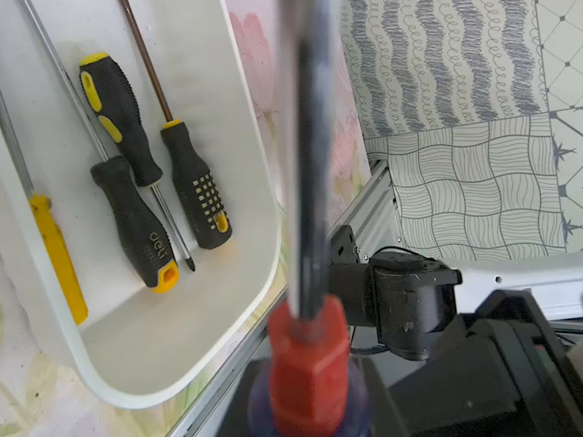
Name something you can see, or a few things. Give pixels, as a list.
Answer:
- red collar (307,364)

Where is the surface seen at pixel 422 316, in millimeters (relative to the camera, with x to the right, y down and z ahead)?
(118, 79, 367)

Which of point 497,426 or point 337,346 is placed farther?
point 497,426

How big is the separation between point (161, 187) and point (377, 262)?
0.22 metres

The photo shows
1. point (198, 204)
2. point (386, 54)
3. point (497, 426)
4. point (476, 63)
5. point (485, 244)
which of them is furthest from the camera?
point (485, 244)

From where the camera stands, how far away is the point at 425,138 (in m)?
0.67

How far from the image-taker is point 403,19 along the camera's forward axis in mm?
603

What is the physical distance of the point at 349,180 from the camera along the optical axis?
1.920 ft

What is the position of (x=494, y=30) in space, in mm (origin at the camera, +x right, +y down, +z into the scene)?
(300, -260, 546)

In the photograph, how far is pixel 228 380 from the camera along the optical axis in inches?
14.22

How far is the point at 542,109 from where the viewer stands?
22.16 inches

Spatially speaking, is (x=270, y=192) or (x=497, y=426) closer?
(x=497, y=426)

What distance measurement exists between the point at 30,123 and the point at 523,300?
0.26m

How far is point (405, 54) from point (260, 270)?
48.2cm

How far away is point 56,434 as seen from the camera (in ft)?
0.81

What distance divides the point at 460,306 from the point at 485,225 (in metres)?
0.37

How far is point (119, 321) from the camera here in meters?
0.27

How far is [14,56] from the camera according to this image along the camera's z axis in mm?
217
